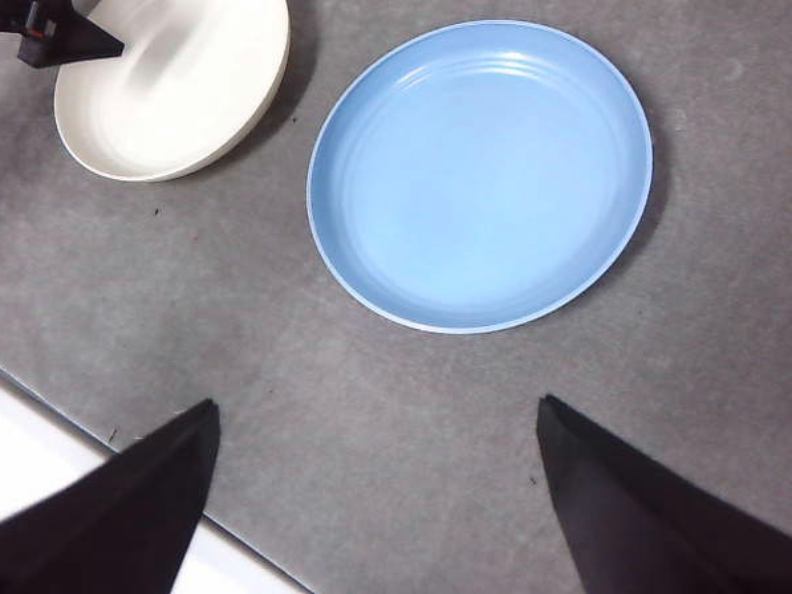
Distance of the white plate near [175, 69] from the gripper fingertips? 0.430 meters
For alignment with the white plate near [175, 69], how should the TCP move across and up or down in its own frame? 0.159 meters to the left, 0.051 meters up
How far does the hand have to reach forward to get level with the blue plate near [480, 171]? 0.266 meters
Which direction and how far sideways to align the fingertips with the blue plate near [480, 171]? 0.064 meters to the right
